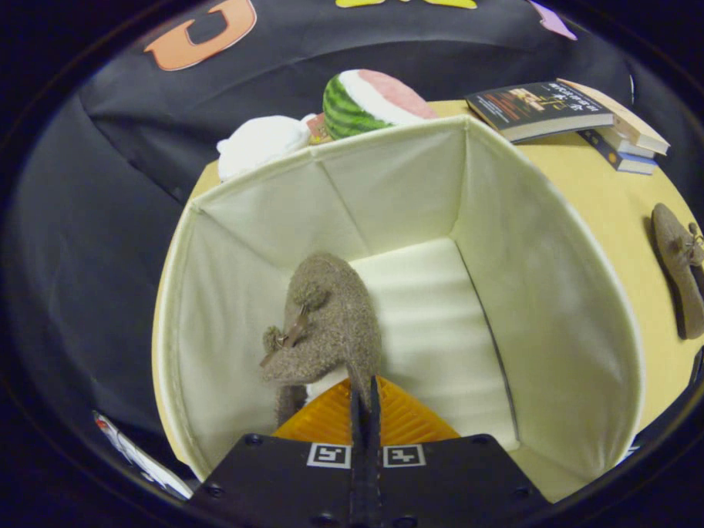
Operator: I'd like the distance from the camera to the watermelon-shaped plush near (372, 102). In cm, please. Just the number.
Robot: 23.2
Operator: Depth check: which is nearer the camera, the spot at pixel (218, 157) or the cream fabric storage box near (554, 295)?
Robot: cream fabric storage box near (554, 295)
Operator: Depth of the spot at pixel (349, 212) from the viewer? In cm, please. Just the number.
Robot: 19.4
